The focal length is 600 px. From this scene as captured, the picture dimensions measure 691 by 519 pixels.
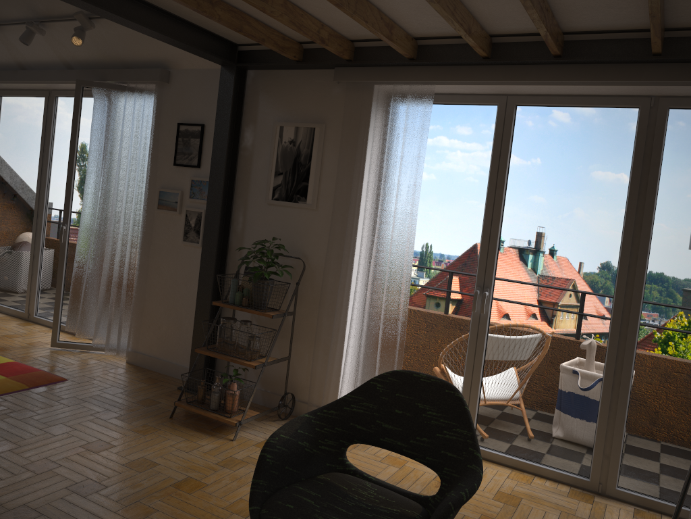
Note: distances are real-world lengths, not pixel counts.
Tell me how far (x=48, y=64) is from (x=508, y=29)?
4.15m

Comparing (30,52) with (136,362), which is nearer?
(136,362)

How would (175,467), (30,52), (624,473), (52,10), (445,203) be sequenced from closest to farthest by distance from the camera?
(175,467) → (624,473) → (445,203) → (52,10) → (30,52)

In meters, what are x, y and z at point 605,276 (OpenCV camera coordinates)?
(1.48, 0.24, 3.40)

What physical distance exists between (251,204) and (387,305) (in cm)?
130

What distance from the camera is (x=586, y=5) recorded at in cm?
276

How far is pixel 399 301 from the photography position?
3740 millimetres

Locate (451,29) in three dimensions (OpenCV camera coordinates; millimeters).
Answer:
(587, -1136, 3324)

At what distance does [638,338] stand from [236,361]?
2.35 meters

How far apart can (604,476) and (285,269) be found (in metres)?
2.24

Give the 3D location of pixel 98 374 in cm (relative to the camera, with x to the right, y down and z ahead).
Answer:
(-185, 105, 447)

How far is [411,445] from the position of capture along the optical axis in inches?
87.2

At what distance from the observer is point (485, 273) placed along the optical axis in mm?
3725

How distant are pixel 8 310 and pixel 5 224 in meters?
0.87

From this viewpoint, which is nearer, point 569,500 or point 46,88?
point 569,500

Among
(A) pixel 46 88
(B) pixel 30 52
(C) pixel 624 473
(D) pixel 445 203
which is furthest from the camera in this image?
(A) pixel 46 88

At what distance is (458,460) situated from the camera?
2.08m

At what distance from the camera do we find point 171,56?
4588 millimetres

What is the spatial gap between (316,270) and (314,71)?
1.35 meters

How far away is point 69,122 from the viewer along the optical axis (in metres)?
5.65

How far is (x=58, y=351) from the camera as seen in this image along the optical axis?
194 inches

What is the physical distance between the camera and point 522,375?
3612mm
